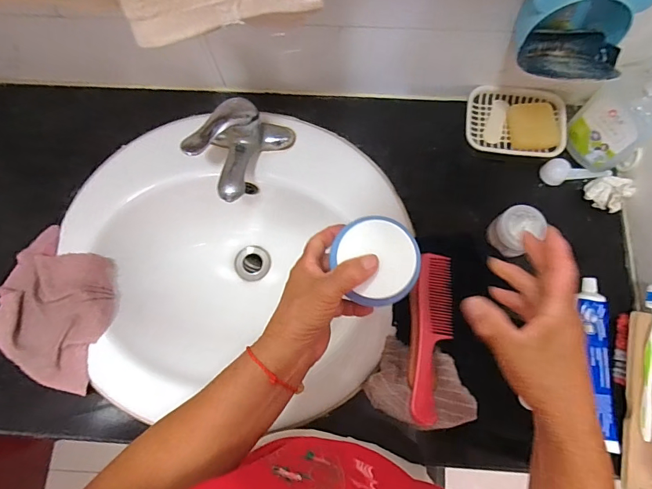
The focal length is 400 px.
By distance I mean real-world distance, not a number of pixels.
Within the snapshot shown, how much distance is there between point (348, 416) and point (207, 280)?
316 mm

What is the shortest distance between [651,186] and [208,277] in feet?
2.158

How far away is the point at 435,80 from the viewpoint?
60.1 centimetres

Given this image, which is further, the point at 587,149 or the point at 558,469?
the point at 587,149

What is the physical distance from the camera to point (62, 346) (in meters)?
0.522

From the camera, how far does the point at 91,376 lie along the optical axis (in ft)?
1.711

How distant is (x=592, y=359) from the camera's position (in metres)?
0.498

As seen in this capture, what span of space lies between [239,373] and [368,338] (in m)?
0.272

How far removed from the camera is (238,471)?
10.64 inches

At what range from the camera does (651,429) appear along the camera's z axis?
0.474 m

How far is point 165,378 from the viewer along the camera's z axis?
1.987 feet

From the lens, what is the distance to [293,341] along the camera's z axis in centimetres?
33.5

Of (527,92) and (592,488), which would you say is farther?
(527,92)

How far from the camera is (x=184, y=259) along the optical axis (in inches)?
25.84

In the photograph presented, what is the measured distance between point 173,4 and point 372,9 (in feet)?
1.084

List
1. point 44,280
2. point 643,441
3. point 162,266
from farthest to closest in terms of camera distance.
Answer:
point 162,266 → point 44,280 → point 643,441

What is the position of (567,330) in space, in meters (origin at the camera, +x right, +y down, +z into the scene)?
(0.179, 0.064, 0.299)

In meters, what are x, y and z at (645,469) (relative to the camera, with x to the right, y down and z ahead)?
(0.377, 0.266, 0.475)

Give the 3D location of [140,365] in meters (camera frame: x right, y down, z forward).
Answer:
(-0.267, 0.174, 0.579)

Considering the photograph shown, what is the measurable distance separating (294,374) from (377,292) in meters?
0.100

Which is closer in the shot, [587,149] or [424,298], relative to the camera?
[424,298]

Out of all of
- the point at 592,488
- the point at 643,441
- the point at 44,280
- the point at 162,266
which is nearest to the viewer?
the point at 592,488

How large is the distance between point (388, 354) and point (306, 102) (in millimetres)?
415
